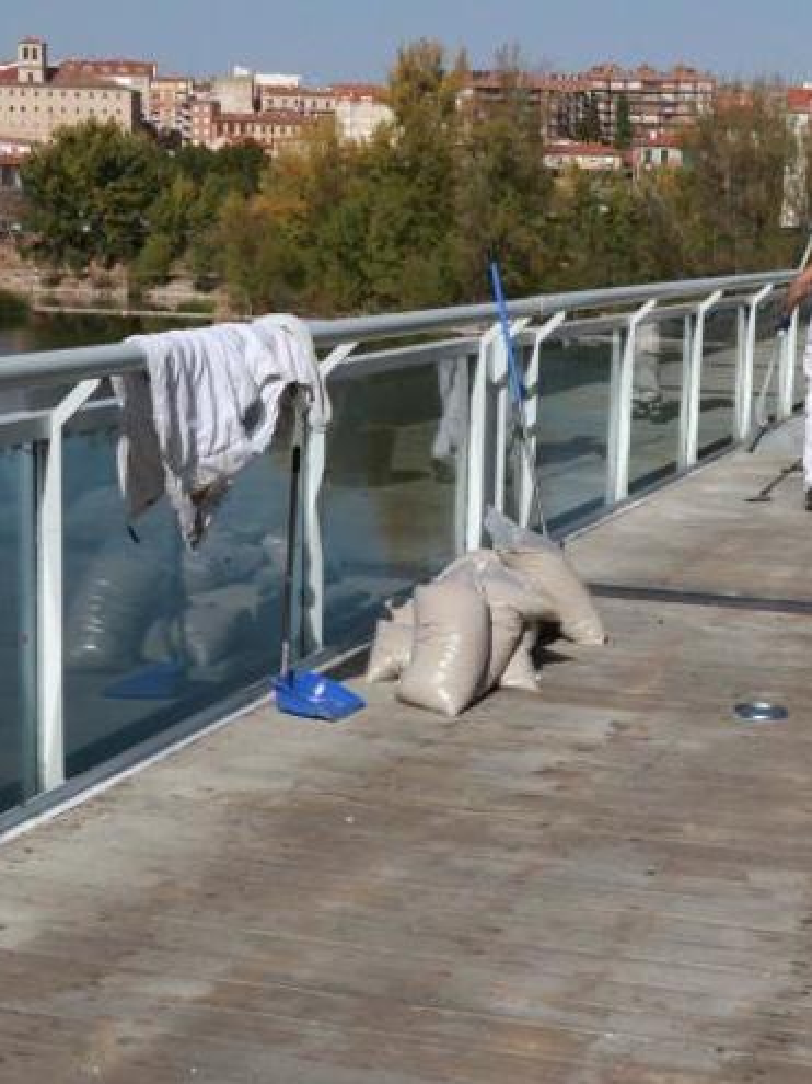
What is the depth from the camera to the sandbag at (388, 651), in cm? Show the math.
Edge pixels: (397, 619), (383, 682)
Physical size parallel to the image plane ≈ 19.9 cm
Size in the image = √((397 − 383)² + (682 − 619)²) = 65 px
Focal length ≈ 2150 px
Distance from the camera = focal length × physical size / size in the image = 2150 × 19.9 / 65 = 658.2 cm
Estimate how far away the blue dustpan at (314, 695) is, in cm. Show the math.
Edge pixels: (273, 689), (366, 703)
Physical size parallel to the image plane ≈ 27.5 cm
Size in the image = √((366 − 273)² + (703 − 689)²) = 94 px
Distance from the camera = focal length × physical size / size in the image = 2150 × 27.5 / 94 = 629.0 cm
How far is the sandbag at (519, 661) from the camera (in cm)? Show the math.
Edge pixels: (527, 626), (523, 691)
Physical size parallel to the image plane ≈ 20.2 cm
Size in the image = √((527 − 523)² + (691 − 626)²) = 65 px
Distance from the camera = focal length × physical size / size in the image = 2150 × 20.2 / 65 = 668.2 cm
